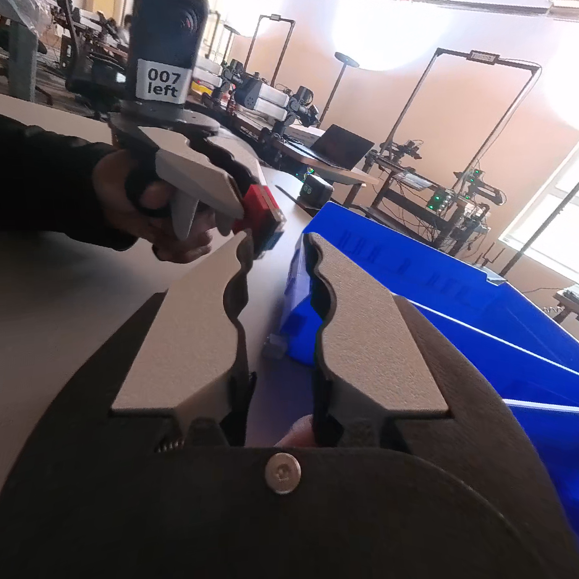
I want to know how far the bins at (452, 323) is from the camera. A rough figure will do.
The bins at (452, 323) sits about 23 centimetres away.
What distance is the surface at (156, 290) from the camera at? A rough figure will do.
28 centimetres or so.
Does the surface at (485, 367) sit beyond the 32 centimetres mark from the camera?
no
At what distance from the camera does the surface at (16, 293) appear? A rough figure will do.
The camera is 22 centimetres from the surface at (16, 293).
